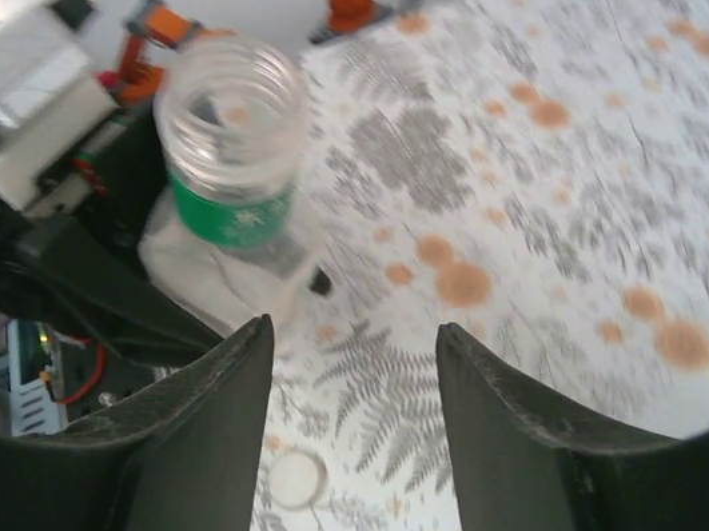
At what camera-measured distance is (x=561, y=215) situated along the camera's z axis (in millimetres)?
470

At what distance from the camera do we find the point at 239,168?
147mm

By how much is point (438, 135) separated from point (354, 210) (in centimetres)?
12.4

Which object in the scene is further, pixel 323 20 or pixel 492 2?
pixel 323 20

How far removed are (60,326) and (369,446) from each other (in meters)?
0.254

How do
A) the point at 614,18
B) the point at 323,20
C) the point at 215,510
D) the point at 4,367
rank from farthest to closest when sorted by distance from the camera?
the point at 323,20 → the point at 614,18 → the point at 4,367 → the point at 215,510

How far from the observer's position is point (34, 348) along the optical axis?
467mm

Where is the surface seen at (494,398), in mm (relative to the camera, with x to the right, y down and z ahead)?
(24, 22, 88)

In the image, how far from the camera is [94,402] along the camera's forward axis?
422mm

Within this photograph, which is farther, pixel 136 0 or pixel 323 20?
pixel 323 20

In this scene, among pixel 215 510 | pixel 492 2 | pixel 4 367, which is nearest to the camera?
pixel 215 510

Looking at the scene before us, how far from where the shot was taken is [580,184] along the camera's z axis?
0.484m

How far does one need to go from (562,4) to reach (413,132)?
0.890 ft

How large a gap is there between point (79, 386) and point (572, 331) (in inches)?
15.80

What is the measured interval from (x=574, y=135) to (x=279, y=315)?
41.3cm

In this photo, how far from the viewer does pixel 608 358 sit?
0.398 m

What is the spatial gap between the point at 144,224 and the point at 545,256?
0.334 meters

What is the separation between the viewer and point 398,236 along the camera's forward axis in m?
0.480

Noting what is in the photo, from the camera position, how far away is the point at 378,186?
513 millimetres

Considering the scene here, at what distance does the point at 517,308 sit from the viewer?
0.429 metres

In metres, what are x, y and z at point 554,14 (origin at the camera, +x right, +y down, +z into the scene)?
(0.238, -0.300, 0.617)

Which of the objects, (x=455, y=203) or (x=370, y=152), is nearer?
(x=455, y=203)

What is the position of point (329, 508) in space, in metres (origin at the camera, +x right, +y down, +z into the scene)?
(-0.018, 0.171, 0.368)
